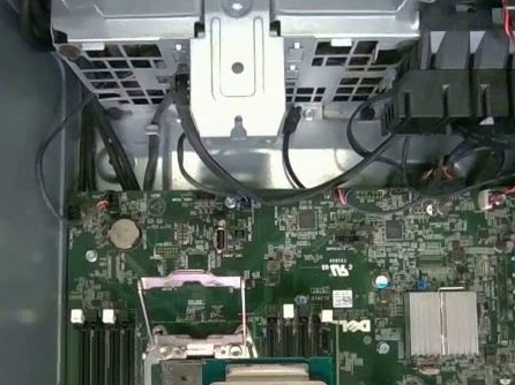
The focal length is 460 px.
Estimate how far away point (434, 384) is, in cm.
30.0
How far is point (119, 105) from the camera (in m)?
0.323
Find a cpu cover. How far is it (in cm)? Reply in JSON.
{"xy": [192, 278], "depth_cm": 30.3}
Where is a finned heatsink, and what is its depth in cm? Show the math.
Pixel: (442, 323)
Edges: (407, 325), (477, 322)
Size in the image = sqrt((477 - 407)^2 + (325 - 322)^2) = 70 px
Real size: about 4.5 cm
Depth = focal length * real size / size in the image = 460 * 4.5 / 70 = 29.6 cm
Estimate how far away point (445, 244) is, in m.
0.307
